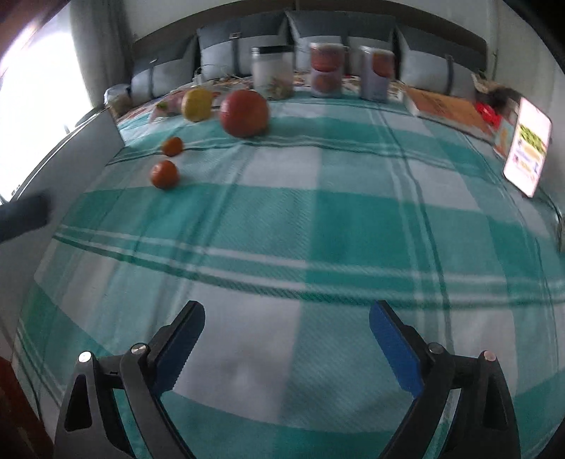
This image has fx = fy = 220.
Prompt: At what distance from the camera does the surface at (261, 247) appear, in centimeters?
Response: 15.2

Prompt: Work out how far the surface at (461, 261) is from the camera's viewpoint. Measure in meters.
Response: 0.129

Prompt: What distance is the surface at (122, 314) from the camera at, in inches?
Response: 4.9

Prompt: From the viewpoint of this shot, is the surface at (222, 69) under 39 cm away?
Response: No.

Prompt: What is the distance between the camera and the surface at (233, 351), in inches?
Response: 4.4

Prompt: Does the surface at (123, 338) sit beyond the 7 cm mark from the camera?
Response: Yes.

